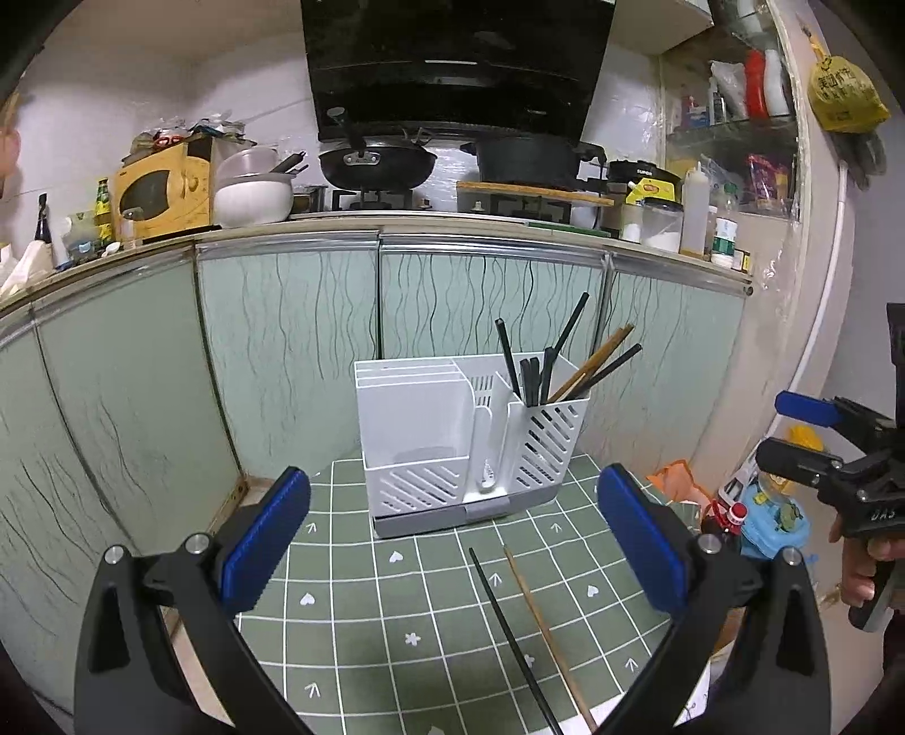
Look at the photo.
The white utensil holder at (447, 435) is the target; the vertical direction the pot at (544, 161) needs to travel in the image is down.
For the pot at (544, 161) to end up where the black chopstick at (501, 618) is, the camera-frame move is 18.3 centimeters left, 76.4 centimeters down and 45.2 centimeters back.
Along the camera's depth axis, the pot at (544, 161) relative to the white utensil holder at (447, 435) is farther.
